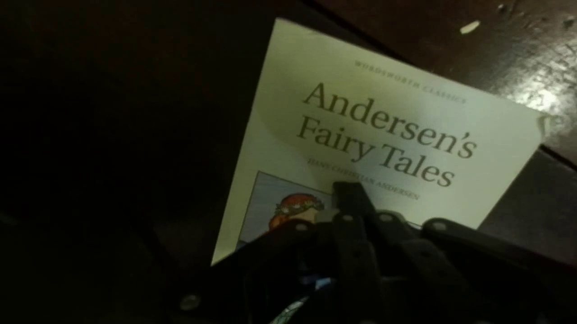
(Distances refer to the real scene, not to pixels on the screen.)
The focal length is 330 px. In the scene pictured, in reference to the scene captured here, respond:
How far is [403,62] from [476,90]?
3.6 cm

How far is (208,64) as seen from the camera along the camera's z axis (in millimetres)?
170

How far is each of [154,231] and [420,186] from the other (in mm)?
169

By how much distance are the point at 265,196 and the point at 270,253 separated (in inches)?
3.45

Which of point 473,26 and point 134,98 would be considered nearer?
point 473,26

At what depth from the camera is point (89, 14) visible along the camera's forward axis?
168 mm

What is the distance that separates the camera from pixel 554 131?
15.8cm

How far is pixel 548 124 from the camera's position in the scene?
157 mm

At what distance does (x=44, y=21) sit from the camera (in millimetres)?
173

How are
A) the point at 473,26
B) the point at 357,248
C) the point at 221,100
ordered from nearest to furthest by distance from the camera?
the point at 357,248, the point at 473,26, the point at 221,100

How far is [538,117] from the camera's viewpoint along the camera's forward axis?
156 millimetres

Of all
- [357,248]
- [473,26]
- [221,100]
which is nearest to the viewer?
[357,248]

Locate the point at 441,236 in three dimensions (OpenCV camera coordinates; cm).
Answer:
(5.2, 2.5, 11.3)

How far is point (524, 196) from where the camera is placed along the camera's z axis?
173 millimetres

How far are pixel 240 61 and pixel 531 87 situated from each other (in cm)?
13.8

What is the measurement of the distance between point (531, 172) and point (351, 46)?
111 mm

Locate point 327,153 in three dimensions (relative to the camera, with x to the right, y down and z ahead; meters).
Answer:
(0.019, -0.006, 0.175)

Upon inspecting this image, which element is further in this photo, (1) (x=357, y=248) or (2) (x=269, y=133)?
(2) (x=269, y=133)

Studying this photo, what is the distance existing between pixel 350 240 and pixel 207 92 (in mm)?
114

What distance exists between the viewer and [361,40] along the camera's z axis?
15.5 centimetres

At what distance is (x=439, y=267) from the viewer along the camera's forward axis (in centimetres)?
9.0

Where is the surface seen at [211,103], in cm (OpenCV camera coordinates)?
(-4.3, -3.3, 17.8)
